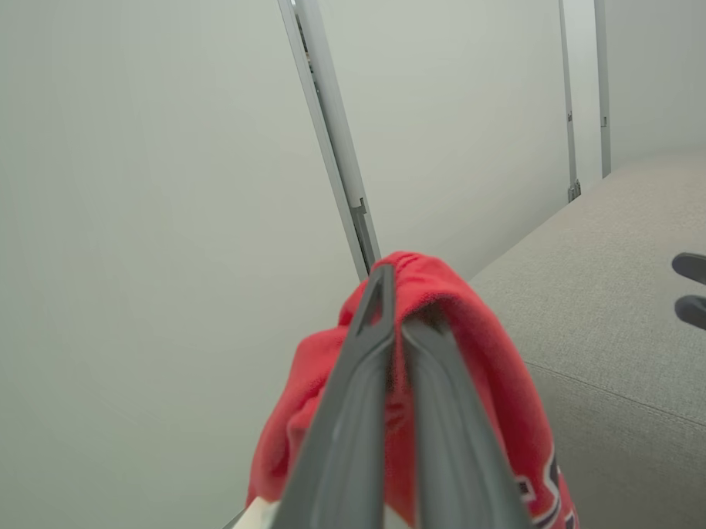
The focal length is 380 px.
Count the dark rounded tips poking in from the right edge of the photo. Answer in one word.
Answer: Two
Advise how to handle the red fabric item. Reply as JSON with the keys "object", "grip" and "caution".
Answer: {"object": "red fabric item", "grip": "pinch a fold firmly between the fingertips", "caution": "move slowly so it does not slip or snag"}
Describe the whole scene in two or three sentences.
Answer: A dark grey gripper is pinching a piece of red fabric with some white and dark markings near its lower edge. Behind it are pale, plain panels with metallic strips between them. On the right is a grey-beige, fabric-covered surface with a seam, and two dark, rounded tips poke in at the right edge of the view.
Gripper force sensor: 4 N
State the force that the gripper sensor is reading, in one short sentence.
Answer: The gripper force sensor reads 4 N.
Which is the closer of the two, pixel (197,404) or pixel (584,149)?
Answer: Pixel (197,404)
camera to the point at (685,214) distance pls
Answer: 23.1 inches
